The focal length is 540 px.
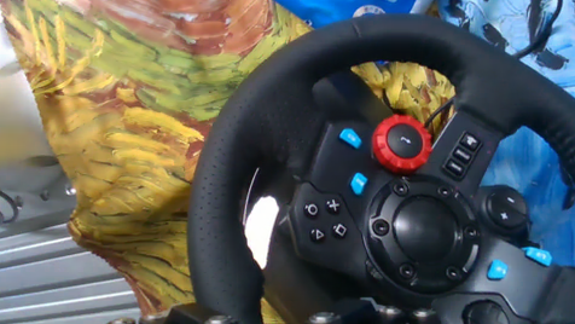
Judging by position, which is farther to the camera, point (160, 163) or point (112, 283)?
point (112, 283)

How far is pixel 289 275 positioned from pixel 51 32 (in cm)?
40.9

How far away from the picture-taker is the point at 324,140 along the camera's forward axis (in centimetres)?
33.0

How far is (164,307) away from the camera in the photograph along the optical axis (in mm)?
637

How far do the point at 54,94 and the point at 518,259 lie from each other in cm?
48.4

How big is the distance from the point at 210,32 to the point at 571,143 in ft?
1.087

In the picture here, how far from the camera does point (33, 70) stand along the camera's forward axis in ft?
1.920

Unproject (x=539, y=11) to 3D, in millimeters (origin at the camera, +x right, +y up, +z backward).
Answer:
(194, 116, -423)

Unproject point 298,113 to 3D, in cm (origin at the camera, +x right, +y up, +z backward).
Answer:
(0.7, 3.0, -32.8)

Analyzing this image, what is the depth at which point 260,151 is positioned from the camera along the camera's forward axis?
0.319m

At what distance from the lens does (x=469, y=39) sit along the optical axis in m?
0.352

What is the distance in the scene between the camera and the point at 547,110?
0.351 metres

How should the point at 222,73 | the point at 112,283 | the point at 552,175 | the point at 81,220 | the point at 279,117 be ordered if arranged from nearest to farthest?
the point at 279,117 < the point at 552,175 < the point at 222,73 < the point at 81,220 < the point at 112,283

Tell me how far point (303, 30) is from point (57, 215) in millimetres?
401

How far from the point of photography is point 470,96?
1.149 feet

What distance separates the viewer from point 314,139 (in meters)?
0.331

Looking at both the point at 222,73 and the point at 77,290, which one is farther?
the point at 77,290

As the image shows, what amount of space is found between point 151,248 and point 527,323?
41.6 centimetres

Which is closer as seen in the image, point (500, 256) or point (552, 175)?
point (500, 256)

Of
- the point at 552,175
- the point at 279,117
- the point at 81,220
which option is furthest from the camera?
the point at 81,220

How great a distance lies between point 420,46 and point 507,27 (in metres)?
0.126

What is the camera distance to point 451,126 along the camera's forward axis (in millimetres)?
351

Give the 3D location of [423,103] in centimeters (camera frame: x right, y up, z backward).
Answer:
(11.6, 5.0, -46.7)
